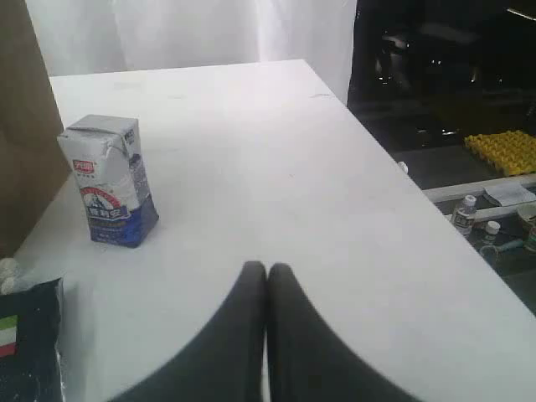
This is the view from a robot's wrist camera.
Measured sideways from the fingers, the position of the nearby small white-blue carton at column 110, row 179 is 117mm left.
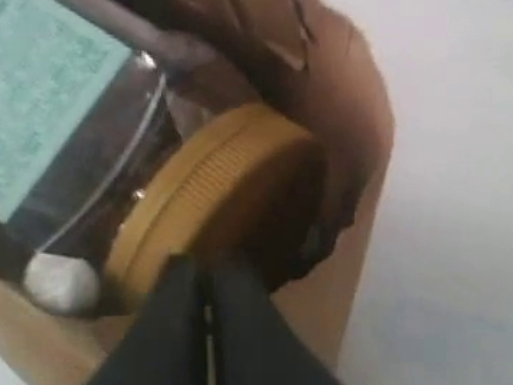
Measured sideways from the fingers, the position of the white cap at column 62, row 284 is 34mm left.
